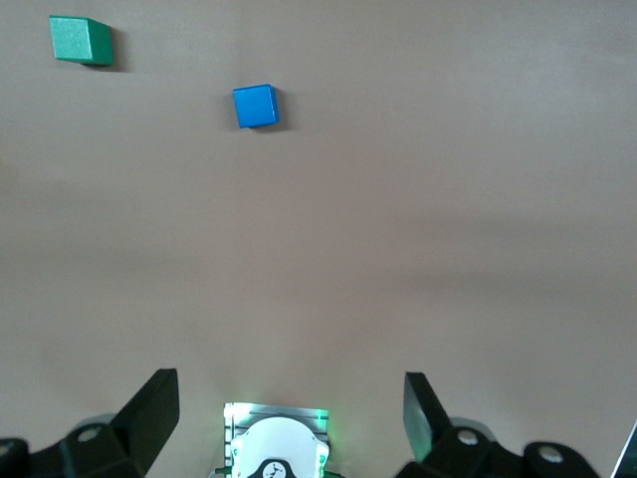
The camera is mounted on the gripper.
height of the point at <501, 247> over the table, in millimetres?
0 mm.

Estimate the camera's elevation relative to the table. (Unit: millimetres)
582 mm.

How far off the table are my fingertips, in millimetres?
446 mm.

